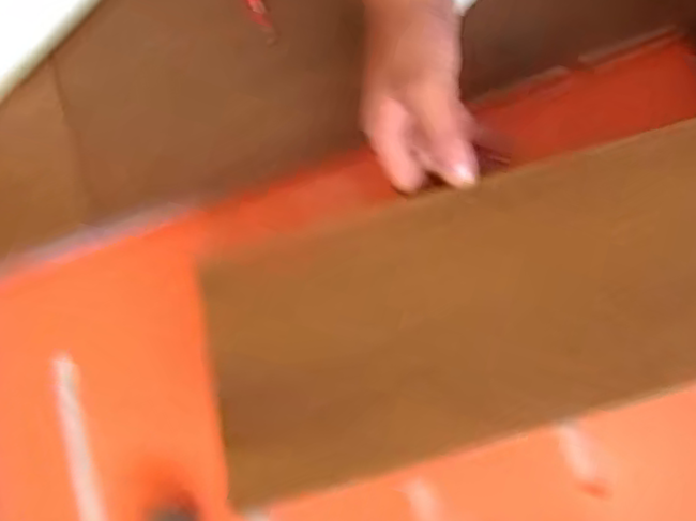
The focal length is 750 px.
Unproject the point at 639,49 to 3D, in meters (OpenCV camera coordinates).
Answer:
(0.222, -0.162, 0.533)

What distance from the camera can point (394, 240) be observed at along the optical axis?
498 millimetres

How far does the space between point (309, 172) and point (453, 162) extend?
0.179 metres

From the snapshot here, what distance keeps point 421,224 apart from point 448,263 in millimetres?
32

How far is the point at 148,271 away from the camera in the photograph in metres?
0.580

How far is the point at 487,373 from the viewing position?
18.49 inches

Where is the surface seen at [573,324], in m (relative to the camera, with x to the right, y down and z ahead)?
(0.141, 0.040, 0.460)

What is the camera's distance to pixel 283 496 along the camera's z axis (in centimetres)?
46.8

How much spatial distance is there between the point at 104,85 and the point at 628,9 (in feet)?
1.321

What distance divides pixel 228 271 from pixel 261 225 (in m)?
0.090

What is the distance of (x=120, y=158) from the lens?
0.584 metres

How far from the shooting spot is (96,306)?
583 mm

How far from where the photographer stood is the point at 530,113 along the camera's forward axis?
54.2 cm

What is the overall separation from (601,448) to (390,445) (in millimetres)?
147

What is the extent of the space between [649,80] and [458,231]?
0.641ft

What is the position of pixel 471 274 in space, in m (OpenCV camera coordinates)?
(0.081, 0.008, 0.485)

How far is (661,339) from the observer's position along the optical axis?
433 millimetres

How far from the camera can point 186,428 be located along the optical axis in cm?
56.8
